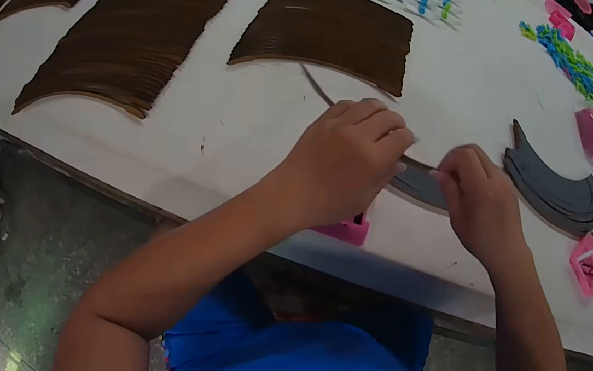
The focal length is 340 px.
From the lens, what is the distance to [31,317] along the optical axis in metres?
0.886

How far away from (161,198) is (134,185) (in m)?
0.050

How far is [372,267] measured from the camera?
1.489ft

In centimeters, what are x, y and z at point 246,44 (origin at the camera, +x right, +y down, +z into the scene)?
(-8.4, -24.6, 54.1)

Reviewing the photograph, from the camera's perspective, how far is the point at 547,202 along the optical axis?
47.9cm

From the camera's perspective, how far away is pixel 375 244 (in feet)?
1.477

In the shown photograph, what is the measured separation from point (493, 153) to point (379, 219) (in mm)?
277

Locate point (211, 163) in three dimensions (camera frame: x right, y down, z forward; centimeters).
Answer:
(-12.0, -3.2, 46.4)

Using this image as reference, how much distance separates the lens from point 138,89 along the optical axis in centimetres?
47.6

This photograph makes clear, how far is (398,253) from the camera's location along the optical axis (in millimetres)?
449

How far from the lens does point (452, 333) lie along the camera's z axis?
0.858 metres

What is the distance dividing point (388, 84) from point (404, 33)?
0.161 m

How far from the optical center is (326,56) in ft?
1.783

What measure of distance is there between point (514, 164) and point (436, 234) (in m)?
0.224

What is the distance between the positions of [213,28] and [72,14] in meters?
0.367

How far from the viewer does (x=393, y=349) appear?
0.796 meters

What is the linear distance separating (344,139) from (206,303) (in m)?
0.409

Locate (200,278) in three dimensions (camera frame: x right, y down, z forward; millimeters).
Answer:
(-87, 85, 290)
